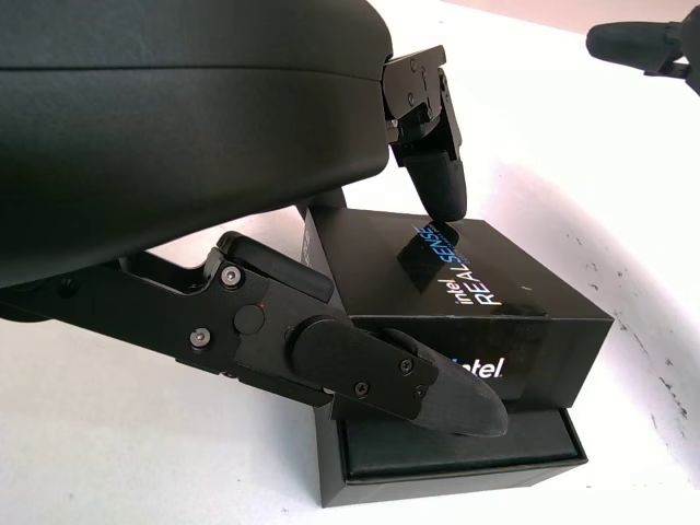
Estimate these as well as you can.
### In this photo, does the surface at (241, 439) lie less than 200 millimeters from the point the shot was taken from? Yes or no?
yes

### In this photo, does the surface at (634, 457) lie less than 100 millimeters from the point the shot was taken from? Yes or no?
no

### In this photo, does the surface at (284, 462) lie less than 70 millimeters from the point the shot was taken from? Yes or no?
no

